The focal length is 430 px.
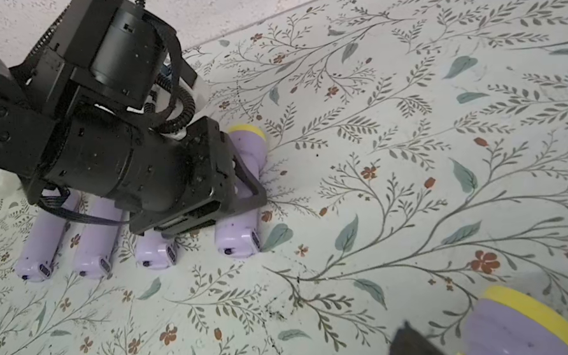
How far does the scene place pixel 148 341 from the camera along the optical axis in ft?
1.247

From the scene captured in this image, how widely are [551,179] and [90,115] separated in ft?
1.036

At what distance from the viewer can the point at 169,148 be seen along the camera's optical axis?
30.2cm

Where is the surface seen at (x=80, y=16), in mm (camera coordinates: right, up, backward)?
(-119, 87, -222)

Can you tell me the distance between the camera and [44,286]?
465mm

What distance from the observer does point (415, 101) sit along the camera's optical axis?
1.420ft

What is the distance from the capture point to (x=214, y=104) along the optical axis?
0.549 meters

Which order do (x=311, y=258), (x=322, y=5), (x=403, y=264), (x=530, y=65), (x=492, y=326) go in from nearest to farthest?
(x=492, y=326) < (x=403, y=264) < (x=311, y=258) < (x=530, y=65) < (x=322, y=5)

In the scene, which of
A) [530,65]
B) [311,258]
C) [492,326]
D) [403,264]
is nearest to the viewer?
[492,326]

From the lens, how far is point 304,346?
1.108 feet

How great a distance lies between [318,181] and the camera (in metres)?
0.418

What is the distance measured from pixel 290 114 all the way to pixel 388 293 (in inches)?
8.33

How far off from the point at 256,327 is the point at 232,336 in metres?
0.020

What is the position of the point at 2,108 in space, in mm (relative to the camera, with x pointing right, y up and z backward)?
(-145, 32, -192)

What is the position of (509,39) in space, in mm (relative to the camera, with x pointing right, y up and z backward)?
(197, 121, -437)

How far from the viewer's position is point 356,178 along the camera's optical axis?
0.406 meters

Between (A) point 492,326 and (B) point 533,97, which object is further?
(B) point 533,97

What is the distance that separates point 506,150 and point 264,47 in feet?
1.047

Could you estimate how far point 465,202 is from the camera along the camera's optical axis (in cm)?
36.0

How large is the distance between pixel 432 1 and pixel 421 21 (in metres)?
0.032

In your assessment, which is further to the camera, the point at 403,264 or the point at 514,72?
the point at 514,72

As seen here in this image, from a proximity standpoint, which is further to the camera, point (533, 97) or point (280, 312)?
point (533, 97)

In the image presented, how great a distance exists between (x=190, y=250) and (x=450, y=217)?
223mm
